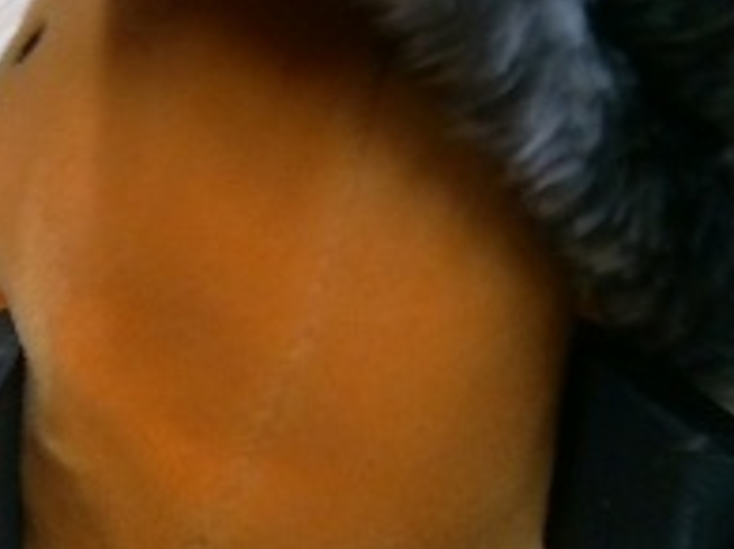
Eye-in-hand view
(1) What is the depth value of the orange fabric at column 254, row 385?
Solution: 2.9 inches
(2) From where this photo was taken, how far away is point column 592, row 547?
Solution: 3.3 inches
(3) Let me know the depth of point column 197, row 28.
Solution: 3.0 inches
(4) Estimate how far the orange fabric at column 254, row 385 lies from point column 122, row 490 in the physical scene.
Solution: 0.7 inches
(5) Determine whether point column 122, row 490 is located at a distance greater than 2 inches from the camera.
Solution: yes
(6) What depth would a depth sensor at the camera report for point column 348, row 125?
Solution: 2.9 inches
(7) What's the camera depth reading for point column 163, row 1?
Solution: 3.0 inches
